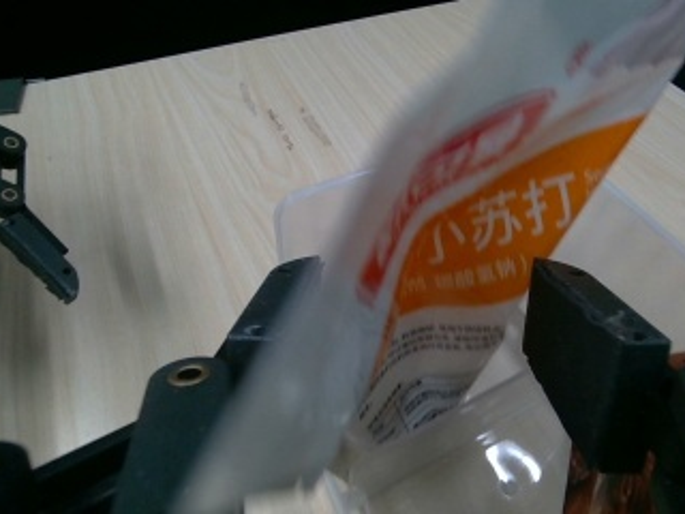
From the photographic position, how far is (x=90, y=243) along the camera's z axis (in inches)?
11.20

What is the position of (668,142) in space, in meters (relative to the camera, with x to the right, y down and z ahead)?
(0.249, -0.088, 0.334)

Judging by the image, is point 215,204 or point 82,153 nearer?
point 215,204

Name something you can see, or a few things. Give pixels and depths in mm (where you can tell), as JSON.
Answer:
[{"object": "orange-and-white snack packet", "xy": [482, 245], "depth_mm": 113}, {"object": "clear plastic container", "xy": [662, 266]}]

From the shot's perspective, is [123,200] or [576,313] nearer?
[576,313]

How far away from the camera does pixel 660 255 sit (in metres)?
0.16

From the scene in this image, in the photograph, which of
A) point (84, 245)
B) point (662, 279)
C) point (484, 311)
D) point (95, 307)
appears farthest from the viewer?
point (84, 245)

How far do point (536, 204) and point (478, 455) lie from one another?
0.453 ft

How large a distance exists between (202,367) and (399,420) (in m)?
0.10

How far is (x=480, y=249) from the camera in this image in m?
0.11

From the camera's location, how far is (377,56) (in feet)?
1.34

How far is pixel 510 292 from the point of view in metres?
0.11

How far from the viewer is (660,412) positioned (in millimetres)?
65

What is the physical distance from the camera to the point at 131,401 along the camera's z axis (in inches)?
8.88

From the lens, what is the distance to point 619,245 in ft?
0.59

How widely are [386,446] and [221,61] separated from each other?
359mm

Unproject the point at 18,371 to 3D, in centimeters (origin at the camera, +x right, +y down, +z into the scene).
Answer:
(-15.6, 5.5, 23.6)

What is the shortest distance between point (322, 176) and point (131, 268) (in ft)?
0.42
